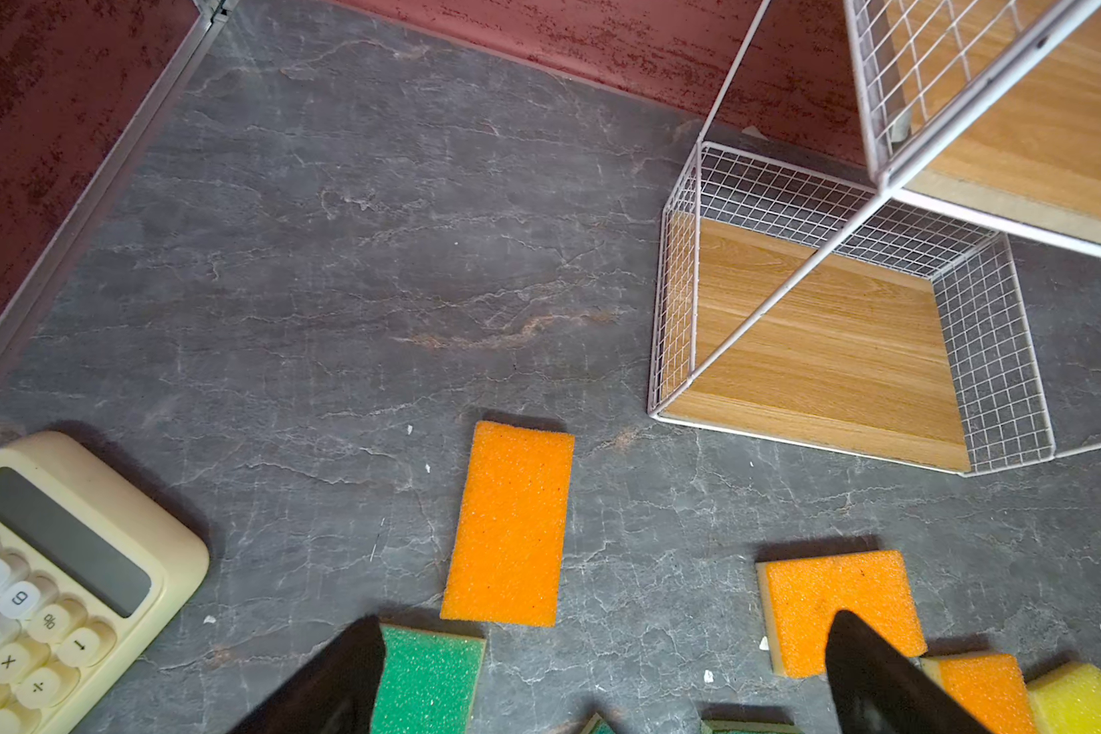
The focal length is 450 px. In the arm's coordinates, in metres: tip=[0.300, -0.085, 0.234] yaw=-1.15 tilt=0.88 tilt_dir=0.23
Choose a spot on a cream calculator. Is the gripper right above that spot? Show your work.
Cream calculator: pixel (70, 575)
Going straight down, the gripper lands at: (525, 604)
Error right in the image ≈ -0.237 m
Error up in the image ≈ 0.016 m
Image right, in the arm's axes = (cos(yaw), sin(yaw)) = (cos(-1.15), sin(-1.15)) = (0.408, -0.913)
Image up, in the arm's axes = (-sin(yaw), cos(yaw)) = (0.913, 0.408)
Move = error right × image right + error up × image up = -0.237 × (0.408, -0.913) + 0.016 × (0.913, 0.408) = (-0.082, 0.223) m
New position = tip + move = (0.300, -0.085) + (-0.082, 0.223) = (0.218, 0.138) m
Length of the move = √((-0.082)² + 0.223²) = 0.238 m
Lined up (within 0.02 m)? 0.238 ≥ 0.02, so no
